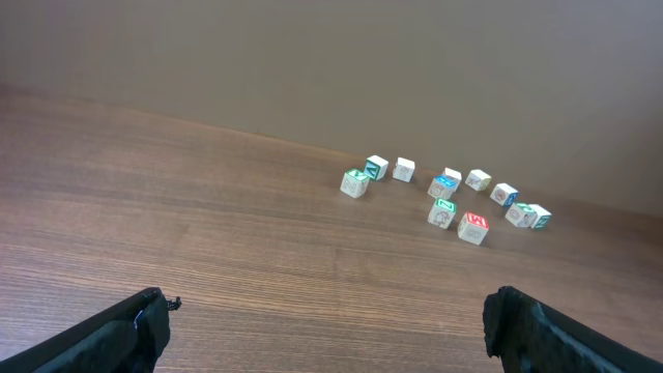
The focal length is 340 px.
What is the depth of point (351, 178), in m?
0.50
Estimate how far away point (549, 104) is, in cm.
61.7
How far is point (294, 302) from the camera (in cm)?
31.3
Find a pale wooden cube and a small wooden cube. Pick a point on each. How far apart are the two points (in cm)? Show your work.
Pale wooden cube: at (442, 211), depth ~ 48.4 cm
Small wooden cube: at (355, 179), depth ~ 49.5 cm
Gap in the image plane ~ 13.3 cm
Depth gap = 49.5 - 48.4 = 1.1 cm
Straight-line distance = sqrt(gap in the image plane**2 + depth gap**2) = sqrt(13.3**2 + 1.1**2) = 13.3 cm
